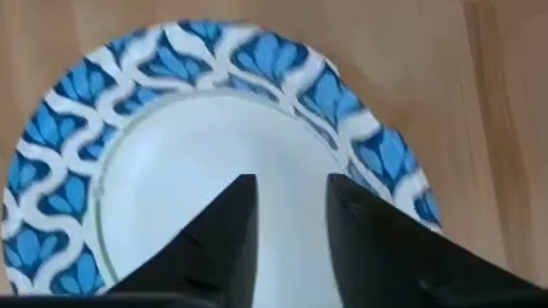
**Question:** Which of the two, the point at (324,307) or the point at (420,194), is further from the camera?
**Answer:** My answer is the point at (324,307).

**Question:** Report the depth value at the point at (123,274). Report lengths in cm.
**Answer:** 24.1 cm from the camera.

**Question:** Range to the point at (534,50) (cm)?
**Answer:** Its depth is about 17.7 cm.

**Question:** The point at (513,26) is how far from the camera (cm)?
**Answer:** 17.7 cm or so.

